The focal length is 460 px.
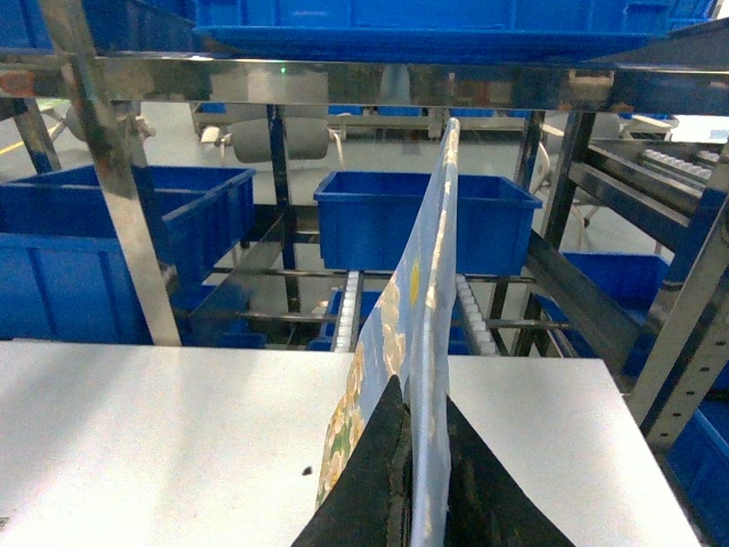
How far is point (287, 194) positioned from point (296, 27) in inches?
32.78

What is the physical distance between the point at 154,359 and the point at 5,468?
17.4 cm

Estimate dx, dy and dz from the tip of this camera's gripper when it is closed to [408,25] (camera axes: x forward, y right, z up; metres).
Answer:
(0.274, 0.017, 0.237)

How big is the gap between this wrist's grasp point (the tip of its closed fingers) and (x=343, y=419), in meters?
0.096

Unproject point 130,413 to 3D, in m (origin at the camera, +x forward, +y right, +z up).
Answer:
(0.510, -0.275, -0.143)

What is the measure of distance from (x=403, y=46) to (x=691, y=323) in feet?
1.545

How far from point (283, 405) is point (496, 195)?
2.738ft

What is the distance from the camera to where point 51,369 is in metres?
0.557

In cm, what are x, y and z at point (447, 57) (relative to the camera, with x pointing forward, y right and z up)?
(42.3, 6.5, 21.1)

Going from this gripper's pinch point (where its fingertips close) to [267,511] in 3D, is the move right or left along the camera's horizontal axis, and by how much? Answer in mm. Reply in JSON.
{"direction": "left", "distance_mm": 109}

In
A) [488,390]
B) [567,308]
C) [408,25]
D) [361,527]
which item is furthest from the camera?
[567,308]

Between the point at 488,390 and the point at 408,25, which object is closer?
the point at 408,25

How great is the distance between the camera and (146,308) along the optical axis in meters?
0.557

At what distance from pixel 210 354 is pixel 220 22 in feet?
1.240

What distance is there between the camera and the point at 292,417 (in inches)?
19.93

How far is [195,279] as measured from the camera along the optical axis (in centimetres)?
86.6

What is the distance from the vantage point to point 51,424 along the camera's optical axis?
19.52 inches

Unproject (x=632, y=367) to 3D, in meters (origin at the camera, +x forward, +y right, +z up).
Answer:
(0.630, 0.352, -0.112)

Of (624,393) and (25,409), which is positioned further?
(624,393)

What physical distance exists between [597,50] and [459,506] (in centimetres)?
46.2

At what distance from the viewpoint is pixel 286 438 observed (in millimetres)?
485

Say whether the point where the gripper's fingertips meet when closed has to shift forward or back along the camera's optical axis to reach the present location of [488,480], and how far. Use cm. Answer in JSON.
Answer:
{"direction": "back", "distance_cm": 3.2}

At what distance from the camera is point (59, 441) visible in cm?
48.0

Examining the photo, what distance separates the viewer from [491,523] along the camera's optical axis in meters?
0.063

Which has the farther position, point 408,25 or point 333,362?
point 333,362

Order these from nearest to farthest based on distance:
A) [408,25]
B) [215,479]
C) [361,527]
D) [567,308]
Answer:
[361,527], [408,25], [215,479], [567,308]

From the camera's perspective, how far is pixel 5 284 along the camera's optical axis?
2.072 feet
